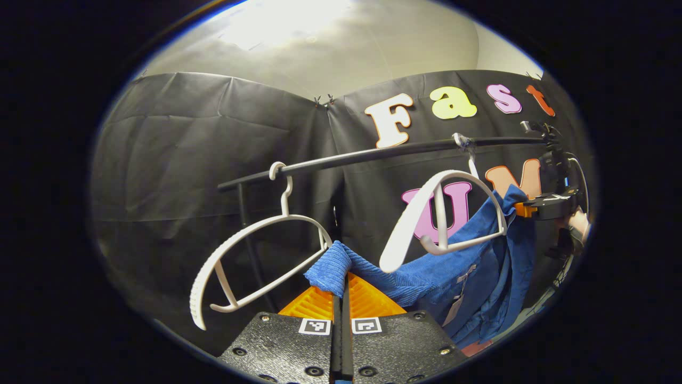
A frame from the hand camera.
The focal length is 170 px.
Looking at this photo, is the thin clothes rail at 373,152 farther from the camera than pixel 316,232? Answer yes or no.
no
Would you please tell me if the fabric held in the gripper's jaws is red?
No, it is blue.
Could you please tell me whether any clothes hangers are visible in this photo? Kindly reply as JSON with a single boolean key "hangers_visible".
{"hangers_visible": true}
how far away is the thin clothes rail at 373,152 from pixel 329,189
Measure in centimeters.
The distance is about 58.9 centimetres.
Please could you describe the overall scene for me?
A gripper with orange fingers is holding part of a blue garment, while another gripper-like device on the right is near the same fabric. Two white hangers hang from a dark rail in front of a black backdrop. Colourful letters decorate the backdrop, including ones that spell "Fast".
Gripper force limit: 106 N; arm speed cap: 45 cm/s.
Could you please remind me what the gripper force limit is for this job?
It is 106 N.
